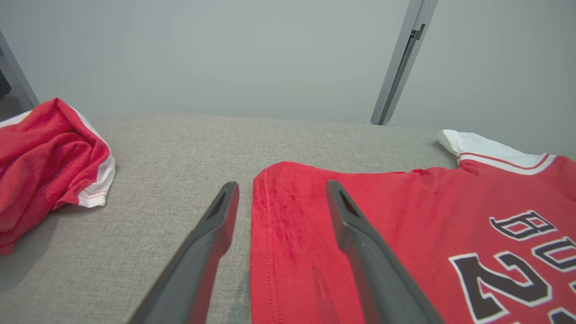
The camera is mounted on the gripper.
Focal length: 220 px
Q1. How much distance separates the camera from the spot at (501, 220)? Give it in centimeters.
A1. 19.8 cm.

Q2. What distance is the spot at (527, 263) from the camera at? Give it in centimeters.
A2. About 16.4 cm.

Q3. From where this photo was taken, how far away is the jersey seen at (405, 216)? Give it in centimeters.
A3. Somewhere near 19.0 cm.

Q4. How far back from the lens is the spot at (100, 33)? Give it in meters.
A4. It's roughly 0.482 m from the lens.

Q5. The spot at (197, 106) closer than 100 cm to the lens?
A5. Yes.

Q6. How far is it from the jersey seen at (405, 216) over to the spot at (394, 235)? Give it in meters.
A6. Somewhere around 0.026 m.

